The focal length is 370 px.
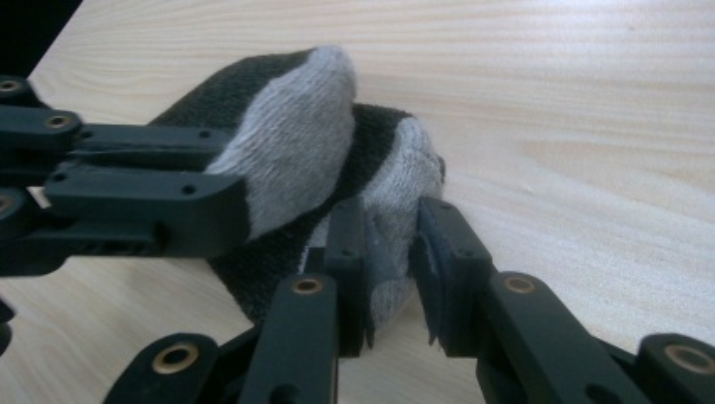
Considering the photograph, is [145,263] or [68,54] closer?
[145,263]

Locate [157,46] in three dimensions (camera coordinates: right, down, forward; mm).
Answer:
(-172, -134, 314)

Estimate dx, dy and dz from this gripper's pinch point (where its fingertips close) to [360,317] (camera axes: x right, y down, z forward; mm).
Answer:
(-8, 17, -38)

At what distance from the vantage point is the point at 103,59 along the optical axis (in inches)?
13.64

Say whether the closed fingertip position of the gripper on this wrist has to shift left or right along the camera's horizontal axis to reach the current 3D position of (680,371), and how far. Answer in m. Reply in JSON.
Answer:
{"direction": "right", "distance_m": 0.037}

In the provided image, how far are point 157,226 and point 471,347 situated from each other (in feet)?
0.249

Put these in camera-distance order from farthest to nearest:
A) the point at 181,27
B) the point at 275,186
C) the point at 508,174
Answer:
the point at 181,27 → the point at 508,174 → the point at 275,186

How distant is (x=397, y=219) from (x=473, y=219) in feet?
0.235

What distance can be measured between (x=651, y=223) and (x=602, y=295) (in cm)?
3.3

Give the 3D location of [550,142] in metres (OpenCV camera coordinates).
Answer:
(0.085, -0.026, 0.160)

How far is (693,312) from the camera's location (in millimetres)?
122

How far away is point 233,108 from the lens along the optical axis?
0.509 feet

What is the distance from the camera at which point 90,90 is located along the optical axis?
0.336m

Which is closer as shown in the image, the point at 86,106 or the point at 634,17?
the point at 634,17

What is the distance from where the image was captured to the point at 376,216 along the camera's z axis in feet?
0.331

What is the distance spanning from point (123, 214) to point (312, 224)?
69 mm

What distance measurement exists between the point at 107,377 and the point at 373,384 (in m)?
0.155

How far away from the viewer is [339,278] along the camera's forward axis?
7.2cm

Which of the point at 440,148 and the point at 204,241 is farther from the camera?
the point at 440,148

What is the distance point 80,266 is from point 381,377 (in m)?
0.223

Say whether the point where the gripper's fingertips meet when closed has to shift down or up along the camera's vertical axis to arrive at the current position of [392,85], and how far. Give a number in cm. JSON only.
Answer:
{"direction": "up", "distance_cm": 7.1}

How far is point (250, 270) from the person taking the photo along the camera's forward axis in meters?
0.146

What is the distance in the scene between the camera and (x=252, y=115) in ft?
0.394

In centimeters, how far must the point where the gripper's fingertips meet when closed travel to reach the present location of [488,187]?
7.2

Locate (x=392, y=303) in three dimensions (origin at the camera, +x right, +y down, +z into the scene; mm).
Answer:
(10, 29, 104)

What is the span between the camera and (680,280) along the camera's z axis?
12.6 cm

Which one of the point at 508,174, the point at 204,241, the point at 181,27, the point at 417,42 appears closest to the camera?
the point at 204,241
